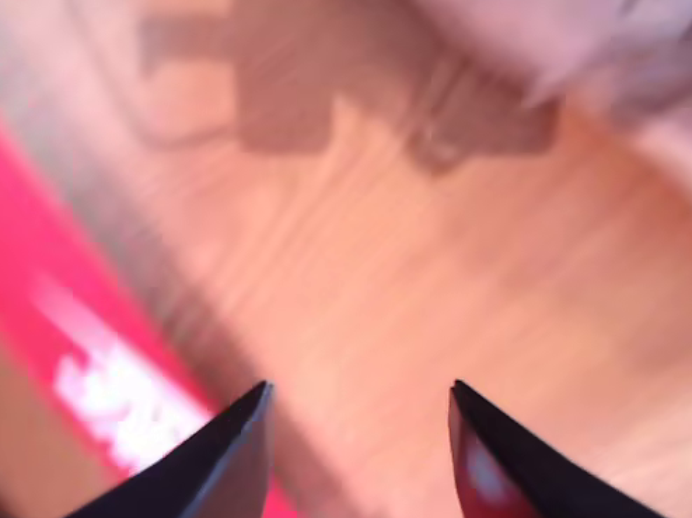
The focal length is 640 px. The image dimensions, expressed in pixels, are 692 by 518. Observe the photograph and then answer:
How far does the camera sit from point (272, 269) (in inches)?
10.28

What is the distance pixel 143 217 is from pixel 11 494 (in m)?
0.14

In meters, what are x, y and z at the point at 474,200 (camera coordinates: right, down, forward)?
(0.051, -0.023, 0.253)

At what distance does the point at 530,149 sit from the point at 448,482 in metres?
0.14

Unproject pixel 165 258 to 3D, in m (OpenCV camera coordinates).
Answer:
(-0.074, 0.000, 0.262)

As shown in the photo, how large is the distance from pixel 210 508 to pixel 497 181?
0.628ft

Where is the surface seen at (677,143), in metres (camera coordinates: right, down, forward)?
(0.128, -0.045, 0.246)

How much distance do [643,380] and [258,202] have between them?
0.573 ft

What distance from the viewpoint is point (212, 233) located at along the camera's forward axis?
0.851 ft

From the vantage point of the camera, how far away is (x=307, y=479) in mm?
277

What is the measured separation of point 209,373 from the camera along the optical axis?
0.885 feet

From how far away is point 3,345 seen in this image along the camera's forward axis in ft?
0.87

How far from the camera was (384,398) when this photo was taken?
0.27 m

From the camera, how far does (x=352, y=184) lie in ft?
0.83

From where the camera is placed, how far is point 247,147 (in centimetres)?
25.3

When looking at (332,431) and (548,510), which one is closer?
(548,510)

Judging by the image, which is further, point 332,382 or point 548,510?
point 332,382

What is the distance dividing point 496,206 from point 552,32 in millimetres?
68

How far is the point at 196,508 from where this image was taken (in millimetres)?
85

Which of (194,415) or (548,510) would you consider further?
(194,415)

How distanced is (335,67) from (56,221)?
12.8 cm
